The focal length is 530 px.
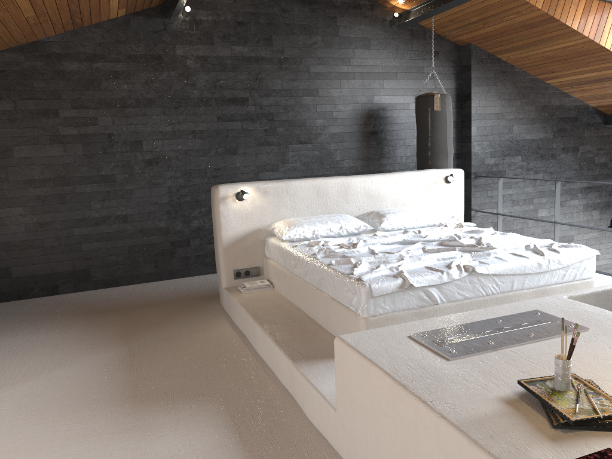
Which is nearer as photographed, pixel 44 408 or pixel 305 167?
pixel 44 408

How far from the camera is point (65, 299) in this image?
211 inches

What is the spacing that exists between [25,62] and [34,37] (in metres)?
0.27

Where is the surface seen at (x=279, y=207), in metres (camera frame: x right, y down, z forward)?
(-0.24, -0.19, 4.83)

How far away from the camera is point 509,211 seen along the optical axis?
7.45 metres

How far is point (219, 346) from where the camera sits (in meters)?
3.88

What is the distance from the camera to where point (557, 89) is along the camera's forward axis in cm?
747

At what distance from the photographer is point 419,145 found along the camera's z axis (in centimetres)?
629

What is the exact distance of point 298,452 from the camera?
2487mm

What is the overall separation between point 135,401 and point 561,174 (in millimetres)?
6828

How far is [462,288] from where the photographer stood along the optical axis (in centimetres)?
324

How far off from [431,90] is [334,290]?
14.7 ft

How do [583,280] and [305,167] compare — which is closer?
[583,280]

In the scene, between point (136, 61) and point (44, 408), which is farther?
point (136, 61)

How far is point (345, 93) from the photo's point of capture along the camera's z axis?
6517mm

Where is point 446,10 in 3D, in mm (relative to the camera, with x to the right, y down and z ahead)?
(1540, -2395, 5825)

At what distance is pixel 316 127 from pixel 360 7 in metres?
1.56

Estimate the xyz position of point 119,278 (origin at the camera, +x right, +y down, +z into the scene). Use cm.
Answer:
(-203, 54, 577)

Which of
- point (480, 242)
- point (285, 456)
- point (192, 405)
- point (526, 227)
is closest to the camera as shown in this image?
point (285, 456)

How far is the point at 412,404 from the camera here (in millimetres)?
1773

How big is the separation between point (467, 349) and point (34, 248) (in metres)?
4.76

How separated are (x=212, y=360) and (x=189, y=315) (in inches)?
43.1

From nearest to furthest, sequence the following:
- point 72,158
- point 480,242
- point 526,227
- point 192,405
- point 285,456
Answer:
point 285,456
point 192,405
point 480,242
point 72,158
point 526,227
